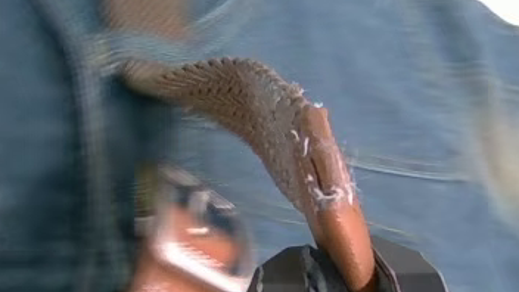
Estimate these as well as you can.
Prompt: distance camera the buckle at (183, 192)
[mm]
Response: 193 mm

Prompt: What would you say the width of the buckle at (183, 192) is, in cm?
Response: 3.8 cm

